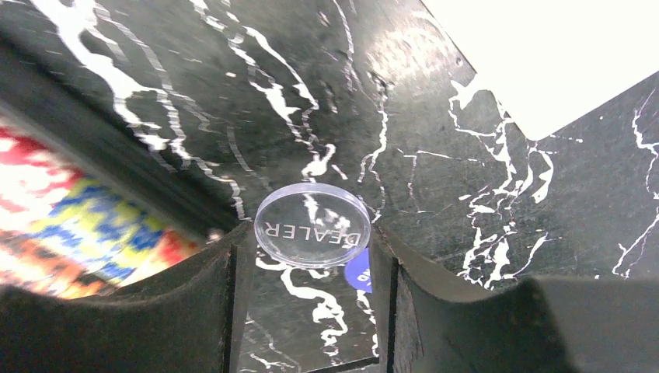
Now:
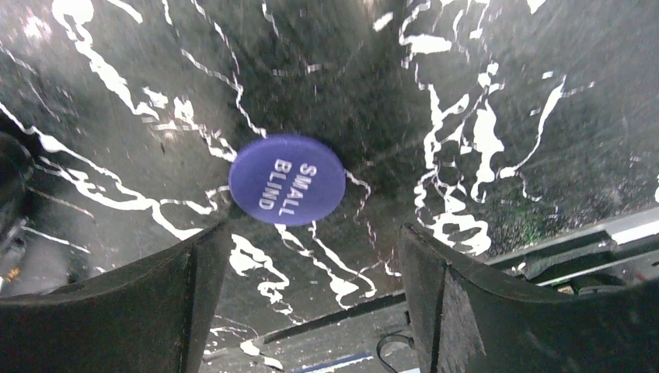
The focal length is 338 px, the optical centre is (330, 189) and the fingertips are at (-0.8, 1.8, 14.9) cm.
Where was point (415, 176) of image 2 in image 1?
[455, 271]
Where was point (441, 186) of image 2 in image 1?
[468, 279]
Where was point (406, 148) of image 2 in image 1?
[455, 256]
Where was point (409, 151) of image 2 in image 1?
[456, 258]
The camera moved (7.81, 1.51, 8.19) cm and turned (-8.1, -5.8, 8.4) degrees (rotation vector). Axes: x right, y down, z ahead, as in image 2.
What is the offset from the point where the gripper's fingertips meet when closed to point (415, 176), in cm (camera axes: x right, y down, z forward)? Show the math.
Same point in image 1: (455, 271)
Lens distortion: small
With the camera's turn undone = (455, 271) rotated by (8.1, 5.8, -8.4) degrees = (500, 202)
Parallax in x = 500 - 415 = 85 px
Pixels from centre = 500 - 330 = 170 px
Depth = (focal length * move right - pixels from centre * move ahead) / parallax = (338 * 7.81 - 170 * 8.19) / 85 = (2639.78 - 1392.3) / 85 = 1247.48 / 85 = 14.7 cm
Right of the camera = (x - centre x) * depth / focal length = (415 - 330) * 14.7 / 338 = 3.7 cm
Down from the camera = (y - centre y) * depth / focal length = (176 - 189) * 14.7 / 338 = -0.6 cm
Offset = (right, down, depth) - fingertips = (3.7, -0.6, 14.7) - (-0.8, 1.8, 14.9) = (4.5, -2.4, -0.2) cm
Between the fingers? no
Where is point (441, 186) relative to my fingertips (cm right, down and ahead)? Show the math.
Same point in image 1: (468, 279)
Lens distortion: small
With the camera's turn undone = (468, 279) rotated by (8.1, 5.8, -8.4) degrees = (515, 209)
Parallax in x = 515 - 441 = 74 px
Pixels from centre = 515 - 330 = 185 px
Depth = (focal length * move right - pixels from centre * move ahead) / parallax = (338 * 7.81 - 185 * 8.19) / 74 = (2639.78 - 1515.15) / 74 = 1124.63 / 74 = 15.2 cm
Right of the camera = (x - centre x) * depth / focal length = (441 - 330) * 15.2 / 338 = 5.0 cm
Down from the camera = (y - centre y) * depth / focal length = (186 - 189) * 15.2 / 338 = -0.1 cm
Offset = (right, down, depth) - fingertips = (5.0, -0.1, 15.2) - (-0.8, 1.8, 14.9) = (5.8, -1.9, 0.3) cm
Between the fingers? no
